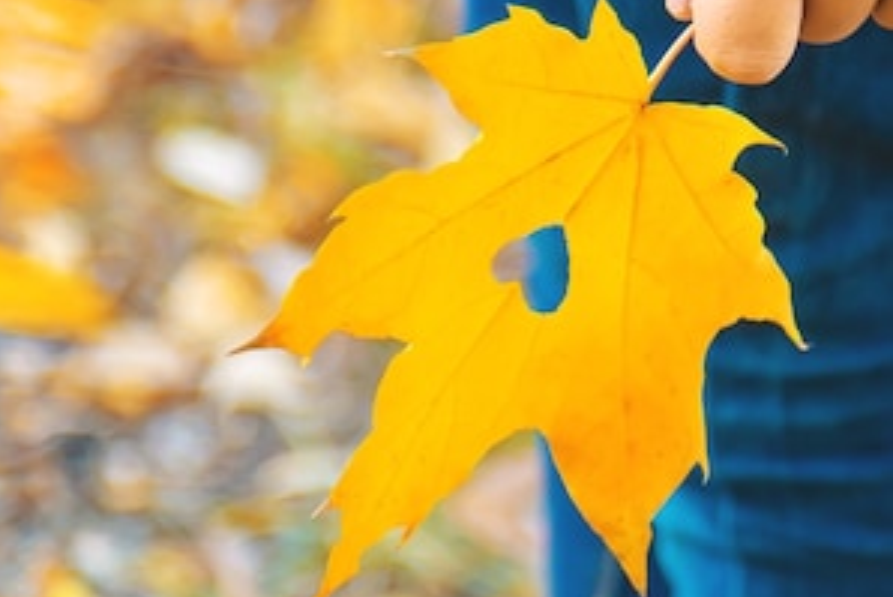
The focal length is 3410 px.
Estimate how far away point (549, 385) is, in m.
0.685
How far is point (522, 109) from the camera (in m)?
0.662
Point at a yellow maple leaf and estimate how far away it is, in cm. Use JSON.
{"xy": [606, 313], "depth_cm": 68.1}
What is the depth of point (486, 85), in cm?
65.5
